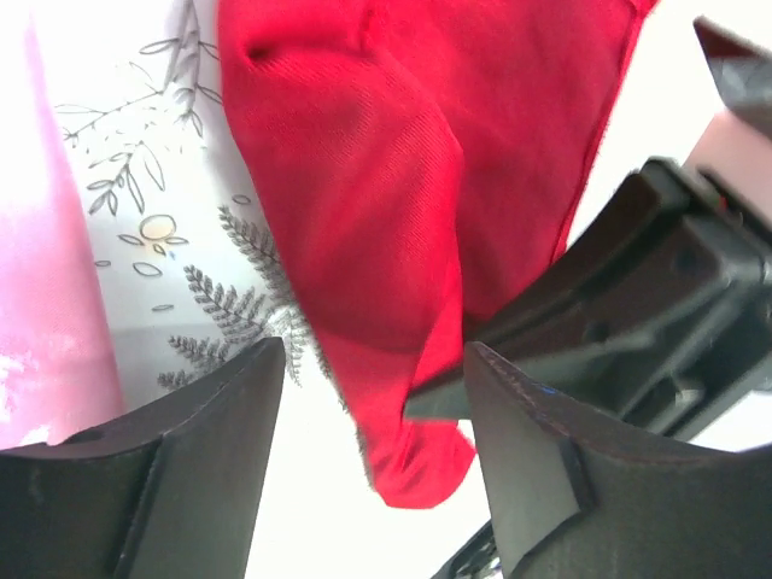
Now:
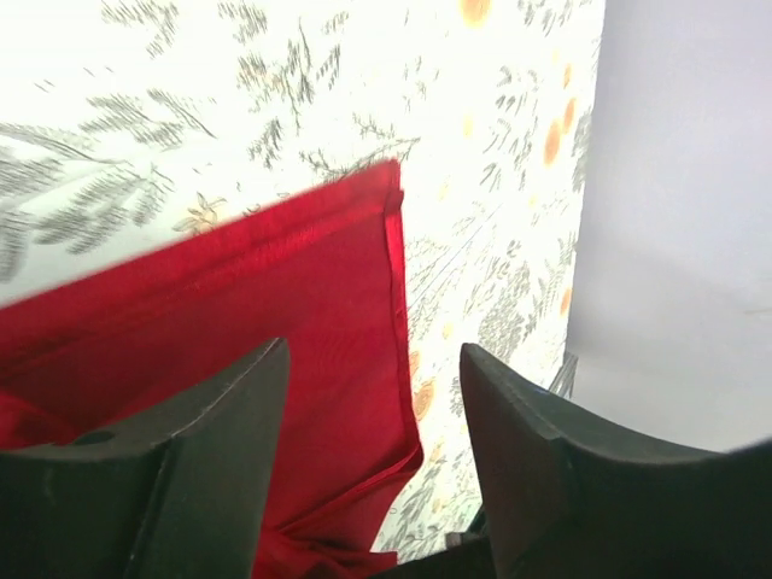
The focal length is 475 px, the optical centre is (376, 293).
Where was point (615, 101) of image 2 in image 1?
out of view
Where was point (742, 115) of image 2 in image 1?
out of view
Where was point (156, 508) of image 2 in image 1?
on the gripper
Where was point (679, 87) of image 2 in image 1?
out of view
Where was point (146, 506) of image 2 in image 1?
on the gripper
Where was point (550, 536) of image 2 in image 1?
on the gripper
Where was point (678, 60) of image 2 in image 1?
out of view
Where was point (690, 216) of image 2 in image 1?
out of view
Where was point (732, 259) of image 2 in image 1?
out of view
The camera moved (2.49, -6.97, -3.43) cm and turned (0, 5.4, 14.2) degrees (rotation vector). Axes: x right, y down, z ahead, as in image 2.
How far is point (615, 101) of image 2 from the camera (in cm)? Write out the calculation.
In image 1: out of view, so can't triangulate
Depth ≈ 48.4 cm
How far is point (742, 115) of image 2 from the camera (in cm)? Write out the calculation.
In image 1: out of view, so can't triangulate
Depth ≈ 42.9 cm
